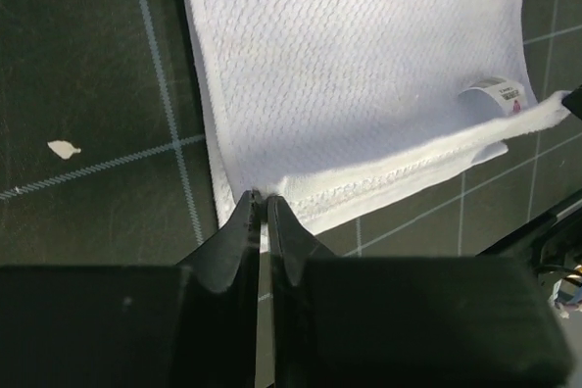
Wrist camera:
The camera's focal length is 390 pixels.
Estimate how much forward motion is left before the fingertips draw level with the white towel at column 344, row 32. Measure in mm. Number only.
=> 96
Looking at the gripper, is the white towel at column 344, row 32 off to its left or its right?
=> right
